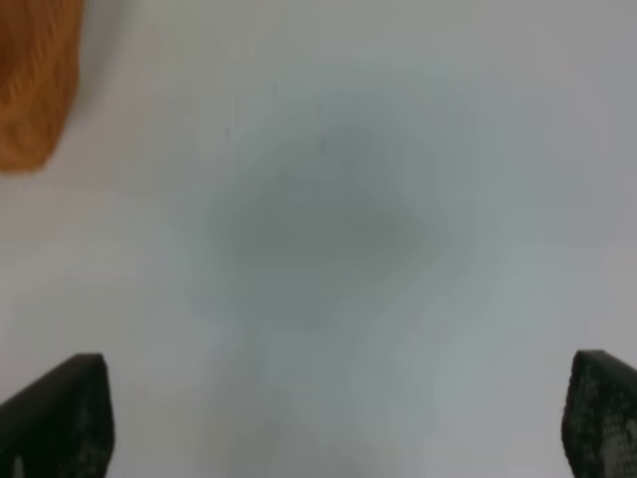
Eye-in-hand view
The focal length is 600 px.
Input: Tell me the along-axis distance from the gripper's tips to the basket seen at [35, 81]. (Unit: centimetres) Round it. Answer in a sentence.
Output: The remaining forward travel before the fingers are even with the basket seen at [35, 81] is 30 centimetres.
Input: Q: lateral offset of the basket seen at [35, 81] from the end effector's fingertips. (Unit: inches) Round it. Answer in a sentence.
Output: To line the gripper up with the basket seen at [35, 81], it needs to move 7 inches left.
